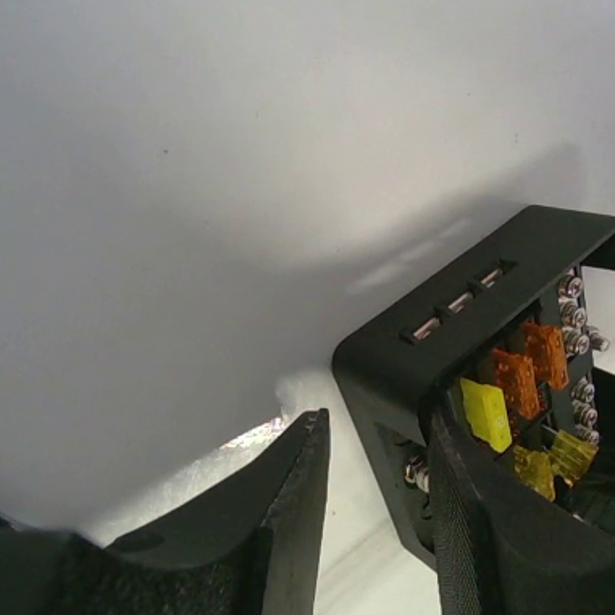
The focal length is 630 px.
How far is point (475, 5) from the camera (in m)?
0.155
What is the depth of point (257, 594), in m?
0.065
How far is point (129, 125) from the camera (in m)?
0.113
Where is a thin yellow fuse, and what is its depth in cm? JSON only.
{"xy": [483, 399], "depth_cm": 14.9}
